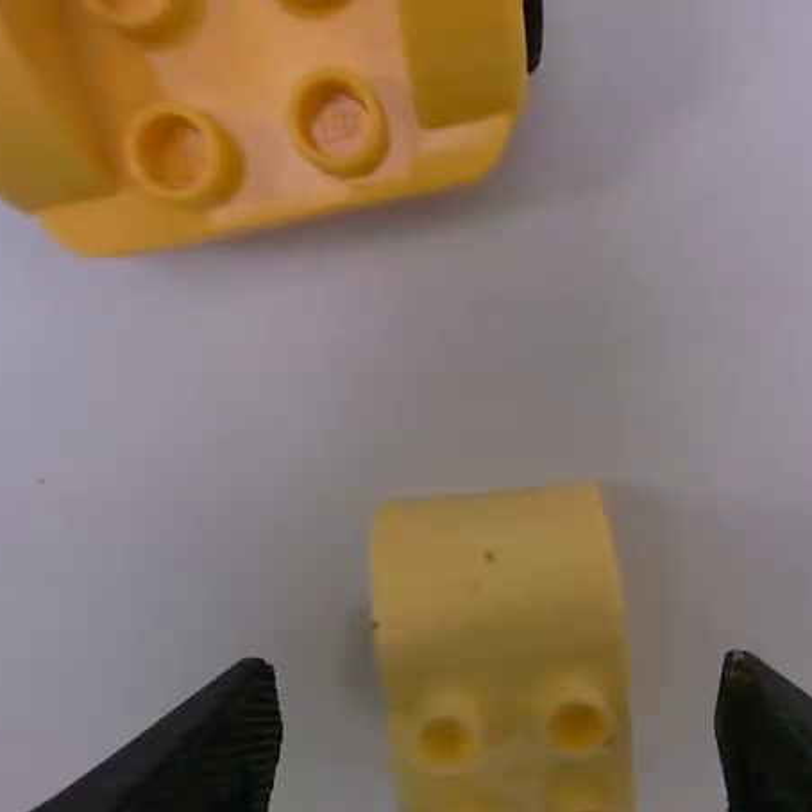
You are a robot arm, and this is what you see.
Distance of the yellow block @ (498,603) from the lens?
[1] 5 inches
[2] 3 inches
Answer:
[2] 3 inches
